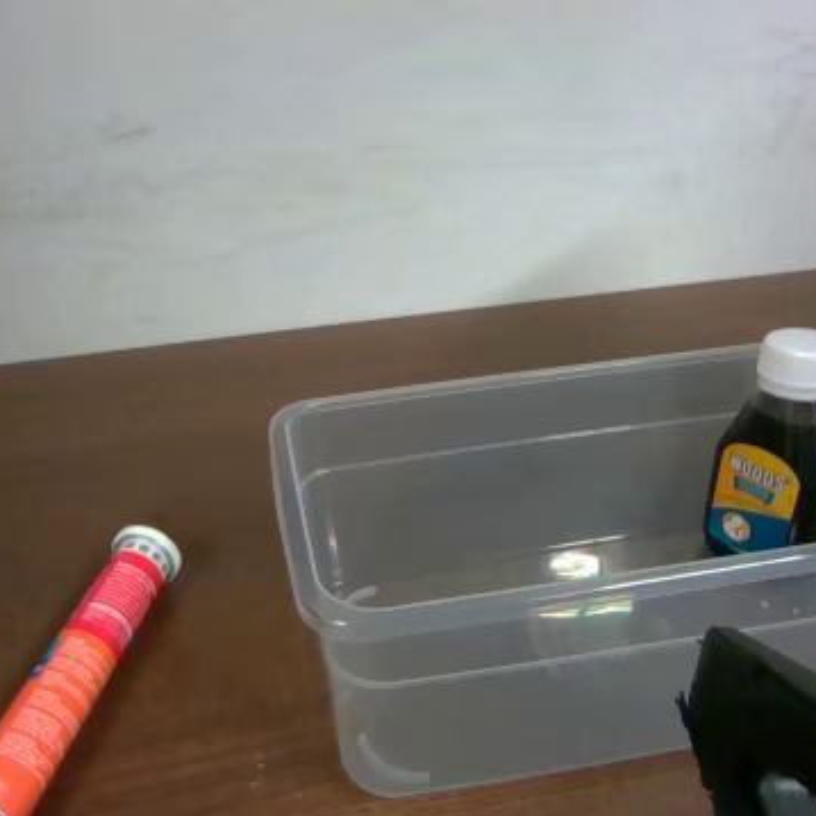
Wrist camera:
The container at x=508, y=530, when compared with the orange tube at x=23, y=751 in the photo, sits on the right.
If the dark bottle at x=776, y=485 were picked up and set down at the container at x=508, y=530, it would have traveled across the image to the left.
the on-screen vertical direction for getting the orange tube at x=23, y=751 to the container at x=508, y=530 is up
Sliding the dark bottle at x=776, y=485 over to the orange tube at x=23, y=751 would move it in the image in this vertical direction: down.
